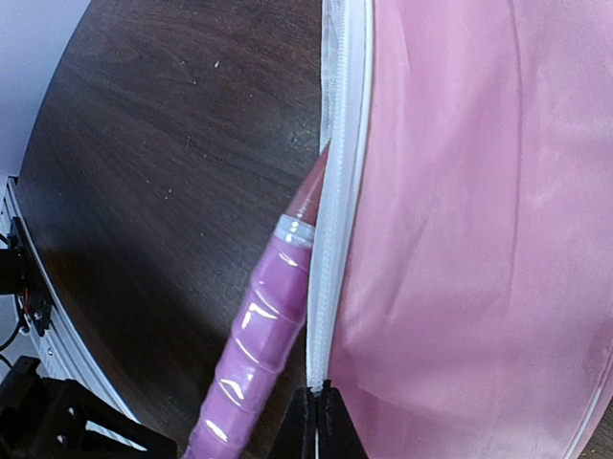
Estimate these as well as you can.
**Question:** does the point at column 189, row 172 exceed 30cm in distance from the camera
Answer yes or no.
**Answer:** no

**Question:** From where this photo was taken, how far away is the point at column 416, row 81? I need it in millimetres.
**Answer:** About 124mm from the camera.

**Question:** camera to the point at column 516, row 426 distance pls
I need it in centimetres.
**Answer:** Close to 11cm.

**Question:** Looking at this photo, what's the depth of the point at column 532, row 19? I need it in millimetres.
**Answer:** The point at column 532, row 19 sits about 105mm away.

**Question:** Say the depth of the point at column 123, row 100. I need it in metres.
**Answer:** Its depth is about 0.25m.

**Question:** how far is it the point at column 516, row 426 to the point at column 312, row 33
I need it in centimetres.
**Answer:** That's roughly 23cm.

